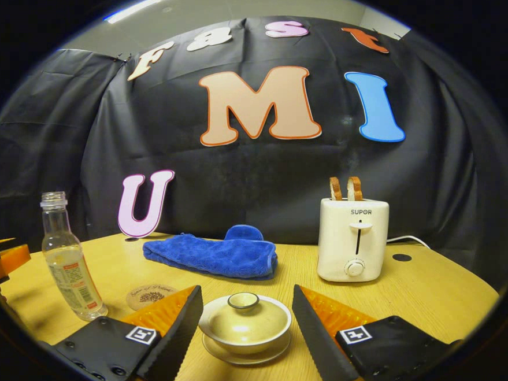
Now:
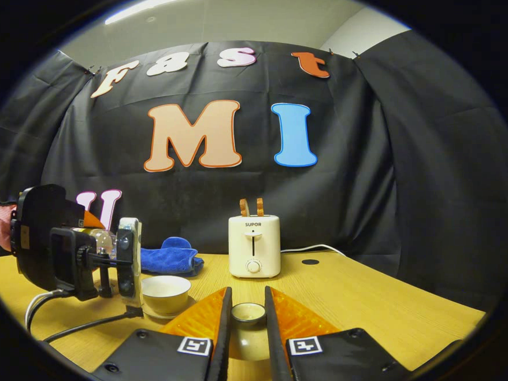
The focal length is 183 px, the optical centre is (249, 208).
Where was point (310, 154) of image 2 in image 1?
[397, 128]
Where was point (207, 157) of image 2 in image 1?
[279, 127]
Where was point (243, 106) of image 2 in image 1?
[312, 73]
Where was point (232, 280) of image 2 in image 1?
[321, 284]
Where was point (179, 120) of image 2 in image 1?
[239, 87]
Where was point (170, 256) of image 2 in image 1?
[239, 252]
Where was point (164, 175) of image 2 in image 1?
[227, 150]
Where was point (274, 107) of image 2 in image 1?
[348, 75]
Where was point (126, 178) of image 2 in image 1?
[180, 156]
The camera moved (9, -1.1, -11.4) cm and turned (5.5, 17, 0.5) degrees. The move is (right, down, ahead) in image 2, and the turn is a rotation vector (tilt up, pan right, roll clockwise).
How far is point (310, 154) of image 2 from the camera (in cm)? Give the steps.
In image 1: (397, 128)
Lens distortion: too large to triangulate
Estimated depth: about 64.5 cm
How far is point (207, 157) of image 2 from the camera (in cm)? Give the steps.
In image 1: (279, 127)
Lens distortion: too large to triangulate
Estimated depth: about 63.0 cm
